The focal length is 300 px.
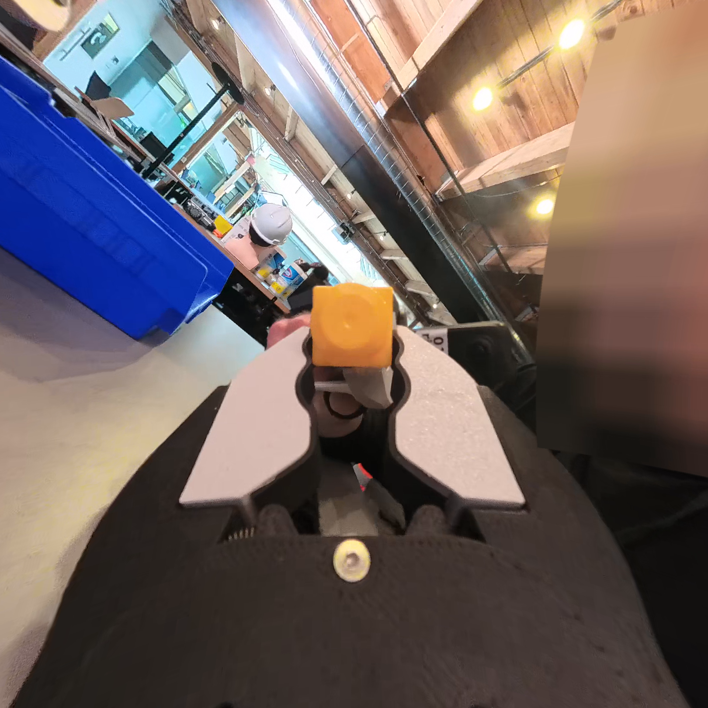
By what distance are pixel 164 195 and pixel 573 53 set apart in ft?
17.75

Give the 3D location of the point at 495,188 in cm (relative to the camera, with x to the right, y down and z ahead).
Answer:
(163.5, -192.2, 344.4)

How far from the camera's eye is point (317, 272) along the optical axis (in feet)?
6.13

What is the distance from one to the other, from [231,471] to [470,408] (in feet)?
0.21

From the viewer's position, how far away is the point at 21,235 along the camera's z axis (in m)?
0.24

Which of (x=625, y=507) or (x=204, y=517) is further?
(x=625, y=507)

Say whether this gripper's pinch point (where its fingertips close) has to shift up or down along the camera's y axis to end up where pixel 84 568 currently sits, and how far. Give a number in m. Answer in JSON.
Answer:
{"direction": "down", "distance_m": 0.047}

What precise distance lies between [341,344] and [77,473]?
166mm

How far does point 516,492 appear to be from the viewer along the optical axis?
0.207 feet

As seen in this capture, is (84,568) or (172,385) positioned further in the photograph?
(172,385)

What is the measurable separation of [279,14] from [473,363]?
4.30 meters

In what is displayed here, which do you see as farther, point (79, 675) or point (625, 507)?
point (625, 507)

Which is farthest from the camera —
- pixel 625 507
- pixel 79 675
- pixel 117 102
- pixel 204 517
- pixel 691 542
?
pixel 117 102

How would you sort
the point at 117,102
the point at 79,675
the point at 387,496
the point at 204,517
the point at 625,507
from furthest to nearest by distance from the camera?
the point at 117,102, the point at 387,496, the point at 625,507, the point at 204,517, the point at 79,675

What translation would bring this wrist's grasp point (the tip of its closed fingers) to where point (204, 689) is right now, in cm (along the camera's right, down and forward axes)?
(-1.9, 5.2, -10.5)

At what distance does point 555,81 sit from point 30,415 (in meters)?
3.52

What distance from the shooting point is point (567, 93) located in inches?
91.30

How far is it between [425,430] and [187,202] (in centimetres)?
171.0

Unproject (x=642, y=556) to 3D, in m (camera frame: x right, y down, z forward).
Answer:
(0.225, 0.158, 0.231)

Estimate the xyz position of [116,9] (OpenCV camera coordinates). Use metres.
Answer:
(-3.403, -4.942, 4.260)

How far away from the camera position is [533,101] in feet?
8.39

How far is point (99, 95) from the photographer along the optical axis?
10.331ft

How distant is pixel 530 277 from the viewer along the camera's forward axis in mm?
4038

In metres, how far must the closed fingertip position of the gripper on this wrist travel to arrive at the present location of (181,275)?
0.21

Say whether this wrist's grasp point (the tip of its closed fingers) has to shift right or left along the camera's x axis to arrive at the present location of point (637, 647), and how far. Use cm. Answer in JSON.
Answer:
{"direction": "right", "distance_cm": 4.2}

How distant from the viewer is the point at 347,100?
3200 mm

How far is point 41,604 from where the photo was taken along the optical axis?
111 mm
